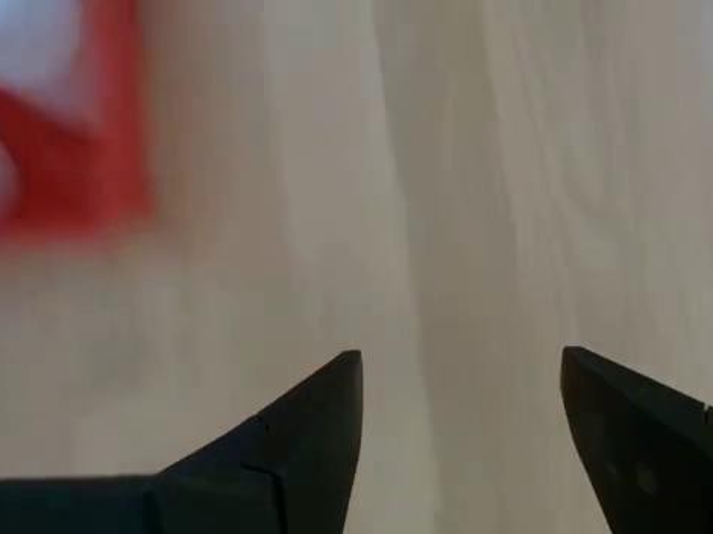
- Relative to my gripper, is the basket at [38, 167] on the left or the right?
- left
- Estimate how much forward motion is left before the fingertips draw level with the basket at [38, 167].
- About 0.090 m along the axis.
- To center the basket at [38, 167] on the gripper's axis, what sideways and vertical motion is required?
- Shift 0.153 m to the left and 0.032 m up.
